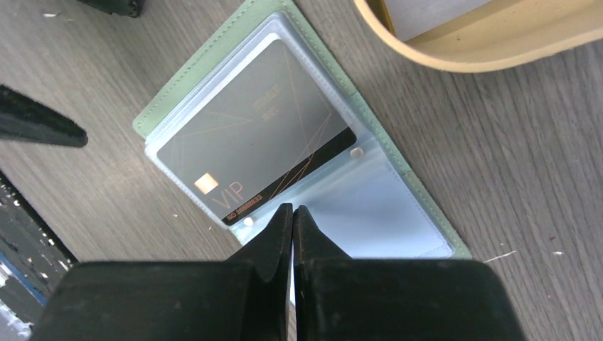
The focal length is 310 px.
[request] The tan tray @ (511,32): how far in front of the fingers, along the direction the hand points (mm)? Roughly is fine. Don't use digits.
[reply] twenty-four millimetres
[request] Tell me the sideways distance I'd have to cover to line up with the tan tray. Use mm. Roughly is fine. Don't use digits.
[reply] right by seventy-eight millimetres
